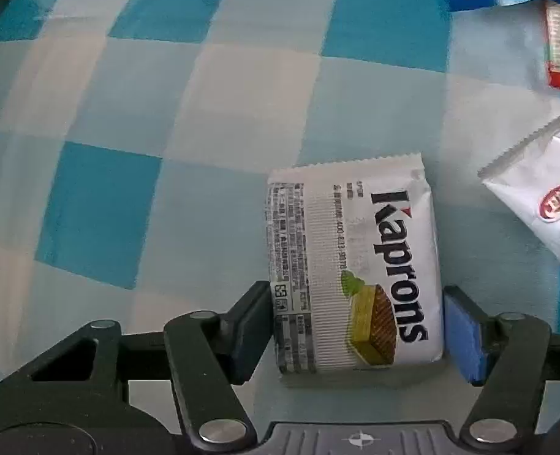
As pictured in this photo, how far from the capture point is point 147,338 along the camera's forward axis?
103 mm

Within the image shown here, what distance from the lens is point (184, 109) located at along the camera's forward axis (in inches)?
7.47

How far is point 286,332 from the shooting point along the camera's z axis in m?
0.144

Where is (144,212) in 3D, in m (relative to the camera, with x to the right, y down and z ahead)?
(-0.055, -0.005, 0.182)

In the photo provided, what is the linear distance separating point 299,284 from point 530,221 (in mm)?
84

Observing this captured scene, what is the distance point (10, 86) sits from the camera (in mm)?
214

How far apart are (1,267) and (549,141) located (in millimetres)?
242

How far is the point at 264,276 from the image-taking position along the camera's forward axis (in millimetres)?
168

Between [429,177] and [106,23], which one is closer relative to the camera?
[429,177]

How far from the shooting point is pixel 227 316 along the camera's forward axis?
12.1 centimetres

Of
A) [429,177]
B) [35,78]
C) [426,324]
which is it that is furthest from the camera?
[35,78]

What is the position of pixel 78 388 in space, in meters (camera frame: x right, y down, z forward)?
(-0.038, 0.029, 0.074)

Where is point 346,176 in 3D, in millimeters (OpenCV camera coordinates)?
(22, -17, 150)

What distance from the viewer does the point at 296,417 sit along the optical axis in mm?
153

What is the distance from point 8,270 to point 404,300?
0.173m

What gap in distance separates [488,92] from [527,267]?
74mm

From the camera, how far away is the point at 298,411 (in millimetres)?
153

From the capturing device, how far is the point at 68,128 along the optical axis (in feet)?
0.651

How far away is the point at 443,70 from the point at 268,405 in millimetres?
149

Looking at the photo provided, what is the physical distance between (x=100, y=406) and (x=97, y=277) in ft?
0.389

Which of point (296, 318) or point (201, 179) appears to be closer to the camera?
point (296, 318)

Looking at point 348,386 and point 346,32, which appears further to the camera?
point 346,32

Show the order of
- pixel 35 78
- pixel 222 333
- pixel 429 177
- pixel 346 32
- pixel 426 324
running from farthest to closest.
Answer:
pixel 35 78, pixel 346 32, pixel 429 177, pixel 426 324, pixel 222 333
